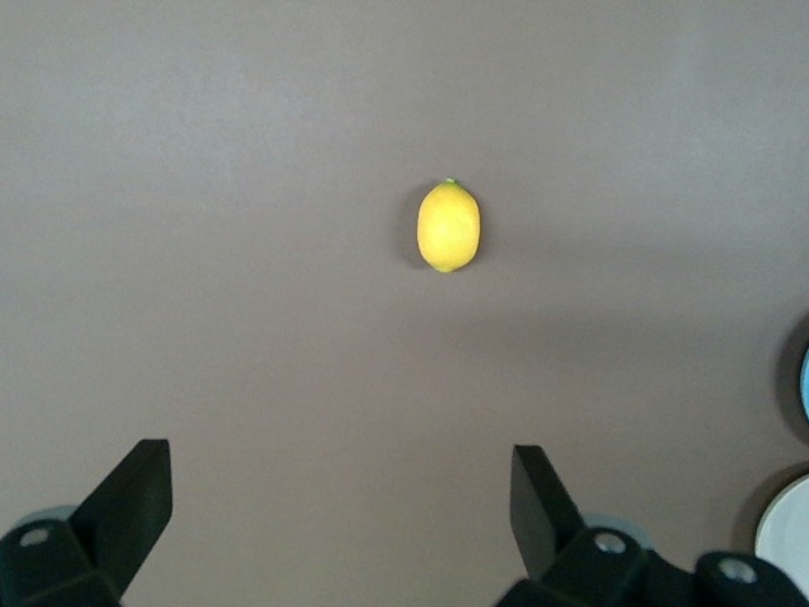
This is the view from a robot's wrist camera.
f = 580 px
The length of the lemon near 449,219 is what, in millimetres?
About 93mm
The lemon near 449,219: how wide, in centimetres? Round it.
About 6cm
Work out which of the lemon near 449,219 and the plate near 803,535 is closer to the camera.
The lemon
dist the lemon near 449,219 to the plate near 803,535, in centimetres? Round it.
About 54cm
